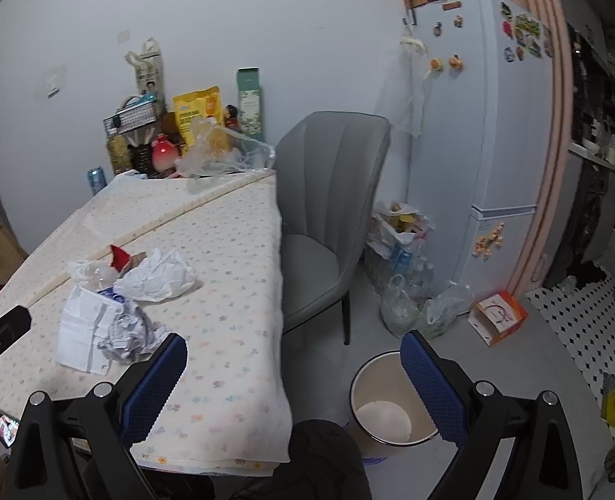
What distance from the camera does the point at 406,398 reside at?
64.7cm

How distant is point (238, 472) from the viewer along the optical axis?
153 millimetres

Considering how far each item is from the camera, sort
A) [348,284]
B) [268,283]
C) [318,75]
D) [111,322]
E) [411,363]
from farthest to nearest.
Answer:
[318,75] → [348,284] → [268,283] → [111,322] → [411,363]

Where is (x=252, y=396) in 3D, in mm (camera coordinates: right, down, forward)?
(-48, 133, 216)

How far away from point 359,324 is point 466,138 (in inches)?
36.30

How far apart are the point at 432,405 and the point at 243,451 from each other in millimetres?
173

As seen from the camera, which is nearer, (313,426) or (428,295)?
(313,426)

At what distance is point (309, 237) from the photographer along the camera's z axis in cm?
101.4

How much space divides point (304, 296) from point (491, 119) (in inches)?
33.68

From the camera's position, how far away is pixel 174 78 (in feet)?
2.95

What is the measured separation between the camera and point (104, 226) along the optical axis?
20.99 inches

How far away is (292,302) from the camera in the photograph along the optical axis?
2.410 feet

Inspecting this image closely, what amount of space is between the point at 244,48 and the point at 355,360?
55.18 inches

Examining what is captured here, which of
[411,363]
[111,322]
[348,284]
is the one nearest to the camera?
[411,363]

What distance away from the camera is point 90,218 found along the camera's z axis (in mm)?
571

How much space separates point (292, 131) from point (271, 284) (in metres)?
0.76

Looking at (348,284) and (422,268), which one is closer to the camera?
(348,284)

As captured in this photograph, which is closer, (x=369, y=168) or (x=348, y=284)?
(x=369, y=168)

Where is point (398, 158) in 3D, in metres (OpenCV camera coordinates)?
(0.461, -0.459, 1.256)

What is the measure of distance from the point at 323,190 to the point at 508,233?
0.83 metres

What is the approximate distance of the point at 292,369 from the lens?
1.02 meters

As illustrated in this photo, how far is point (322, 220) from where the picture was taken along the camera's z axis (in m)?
0.95

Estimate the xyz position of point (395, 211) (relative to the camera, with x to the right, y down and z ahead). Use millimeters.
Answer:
(443, -195, 1298)
